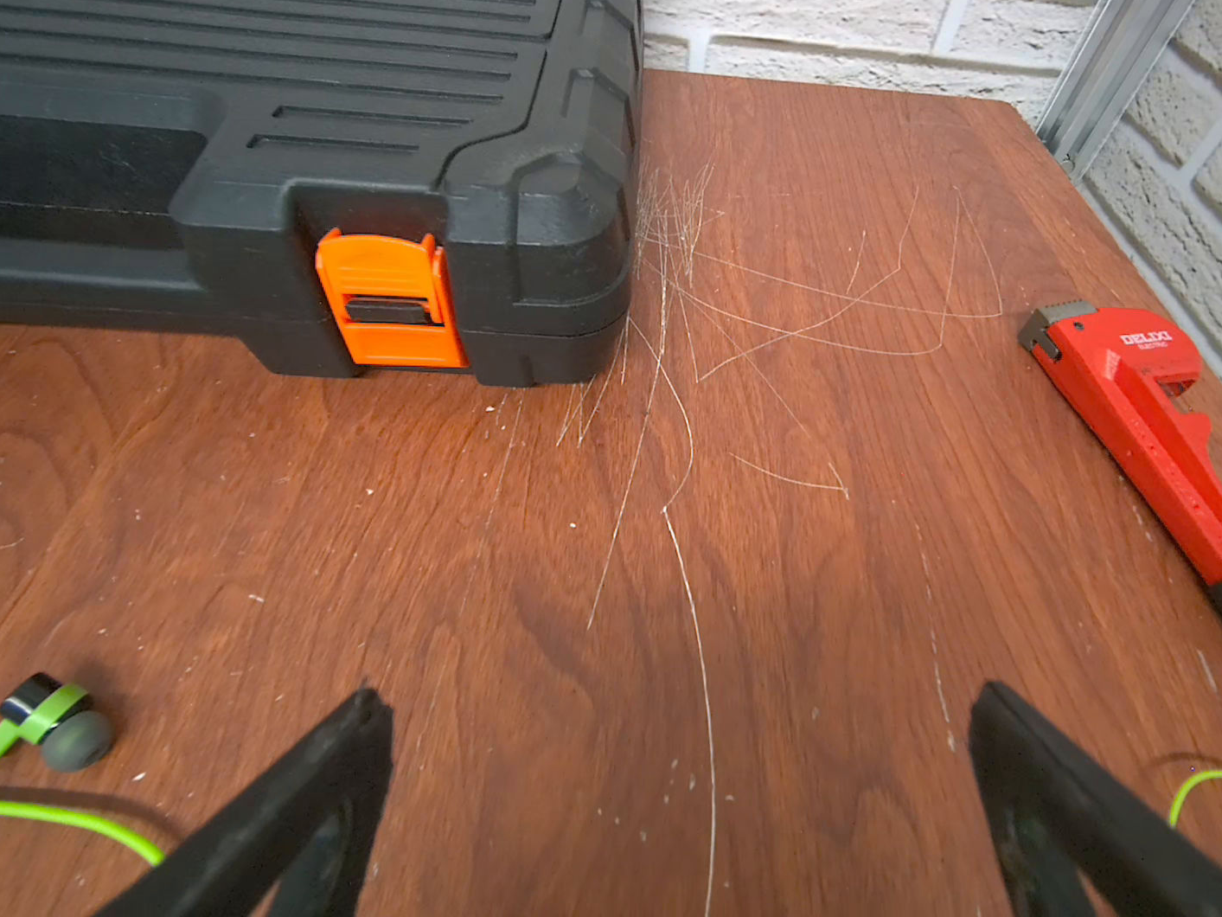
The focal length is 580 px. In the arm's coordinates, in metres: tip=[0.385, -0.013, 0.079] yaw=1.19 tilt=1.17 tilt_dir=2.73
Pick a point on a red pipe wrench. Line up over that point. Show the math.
Red pipe wrench: at (1140, 417)
Where the gripper would land: (666, 791)
Gap right in the picture ≈ 0.184 m
Gap up in the picture ≈ 0.119 m
Picture right, in the arm's axes = (cos(yaw), sin(yaw)) = (cos(1.19), sin(1.19)) = (0.372, 0.928)
Picture up, in the arm's axes = (-sin(yaw), cos(yaw)) = (-0.928, 0.372)
Move = gap right × picture right + gap up × picture up = 0.184 × (0.372, 0.928) + 0.119 × (-0.928, 0.372) = (-0.042, 0.215) m
New position = tip + move = (0.385, -0.013) + (-0.042, 0.215) = (0.343, 0.202) m
Length of the move = √((-0.042)² + 0.215²) = 0.219 m
Lined up to begin with (within 0.02 m)? 0.219 ≥ 0.02, so no
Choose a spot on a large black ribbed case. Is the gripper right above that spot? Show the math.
Large black ribbed case: at (239, 104)
Where the gripper would land: (666, 791)
Gap right in the picture ≈ -0.136 m
Gap up in the picture ≈ 0.149 m
Picture right, in the arm's axes = (cos(yaw), sin(yaw)) = (cos(1.19), sin(1.19)) = (0.372, 0.928)
Picture up, in the arm's axes = (-sin(yaw), cos(yaw)) = (-0.928, 0.372)
Move = gap right × picture right + gap up × picture up = -0.136 × (0.372, 0.928) + 0.149 × (-0.928, 0.372) = (-0.189, -0.071) m
New position = tip + move = (0.385, -0.013) + (-0.189, -0.071) = (0.196, -0.084) m
Length of the move = √((-0.189)² + (-0.071)²) = 0.202 m
Lined up (within 0.02 m)? 0.202 ≥ 0.02, so no
